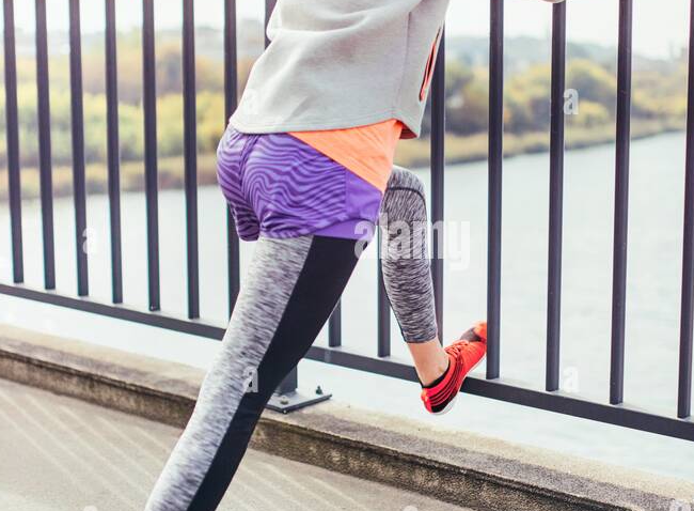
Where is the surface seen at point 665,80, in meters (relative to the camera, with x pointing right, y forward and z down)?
(0.97, 3.30, -0.53)

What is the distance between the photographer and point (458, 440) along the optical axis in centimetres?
228

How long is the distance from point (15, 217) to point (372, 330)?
2.14 m

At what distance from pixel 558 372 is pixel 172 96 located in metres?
1.44

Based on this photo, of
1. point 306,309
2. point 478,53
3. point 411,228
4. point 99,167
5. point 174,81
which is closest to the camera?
point 306,309

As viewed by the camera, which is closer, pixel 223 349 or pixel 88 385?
pixel 223 349

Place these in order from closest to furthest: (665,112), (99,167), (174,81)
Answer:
(174,81), (665,112), (99,167)

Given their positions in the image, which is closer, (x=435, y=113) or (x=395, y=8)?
(x=395, y=8)

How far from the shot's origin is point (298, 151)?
1522mm

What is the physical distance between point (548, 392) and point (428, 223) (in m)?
0.44

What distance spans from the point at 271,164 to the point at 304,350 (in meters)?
0.27

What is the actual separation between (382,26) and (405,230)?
0.52 m

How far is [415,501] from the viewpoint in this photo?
2.18 metres

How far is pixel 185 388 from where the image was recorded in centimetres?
266

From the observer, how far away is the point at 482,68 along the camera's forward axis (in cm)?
240

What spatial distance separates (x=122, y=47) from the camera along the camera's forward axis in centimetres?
327

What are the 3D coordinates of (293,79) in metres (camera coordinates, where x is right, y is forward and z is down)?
(-0.07, 1.54, -0.24)

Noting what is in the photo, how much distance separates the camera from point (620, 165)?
2015 mm

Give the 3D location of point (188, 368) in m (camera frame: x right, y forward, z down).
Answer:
(-0.41, 2.85, 0.29)

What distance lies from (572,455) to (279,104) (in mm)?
1054

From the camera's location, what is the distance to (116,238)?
2933mm

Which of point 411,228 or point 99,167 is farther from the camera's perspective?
point 99,167

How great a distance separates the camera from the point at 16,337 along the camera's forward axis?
320 centimetres
